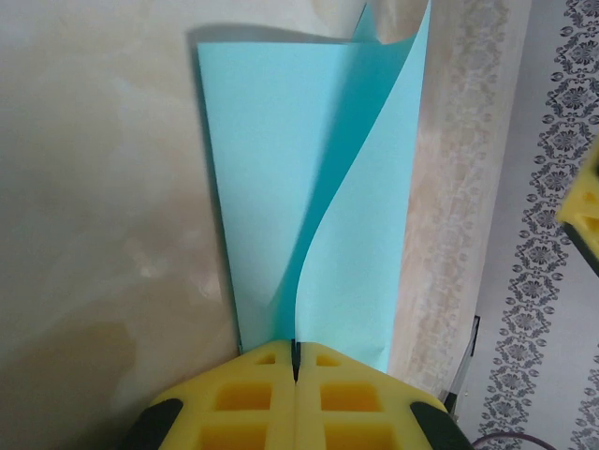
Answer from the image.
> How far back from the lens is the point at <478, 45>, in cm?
24.7 cm
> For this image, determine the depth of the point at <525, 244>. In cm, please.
58.9 cm
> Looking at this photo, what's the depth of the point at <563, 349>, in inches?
23.1 in
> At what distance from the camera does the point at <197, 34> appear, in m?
0.061 m
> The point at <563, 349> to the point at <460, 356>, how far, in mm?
211 mm
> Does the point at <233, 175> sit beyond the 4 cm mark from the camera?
yes
